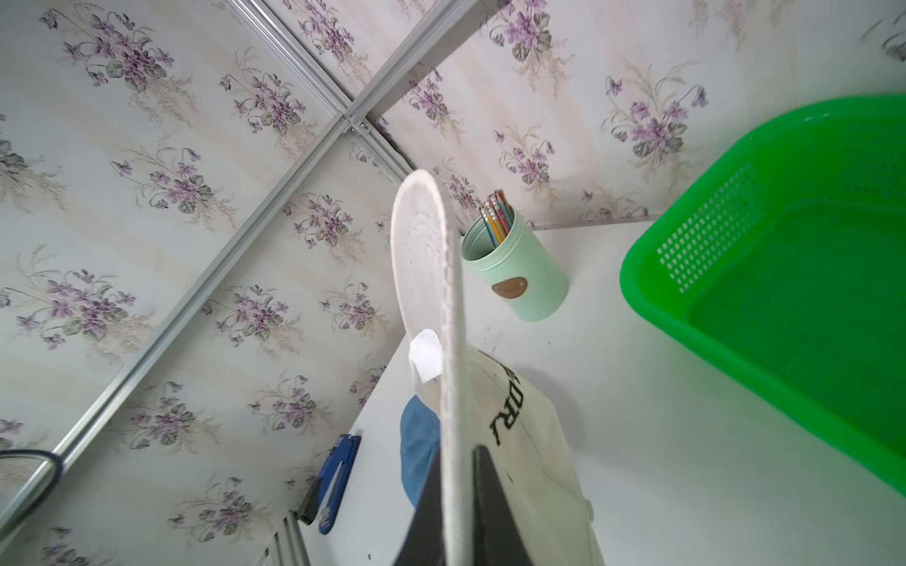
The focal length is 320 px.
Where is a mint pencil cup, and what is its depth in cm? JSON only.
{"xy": [517, 268], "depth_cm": 45.6}
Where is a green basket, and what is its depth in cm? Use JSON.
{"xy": [766, 272], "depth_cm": 34.3}
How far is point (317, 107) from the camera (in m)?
0.68
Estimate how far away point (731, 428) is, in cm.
29.6
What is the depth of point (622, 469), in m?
0.33
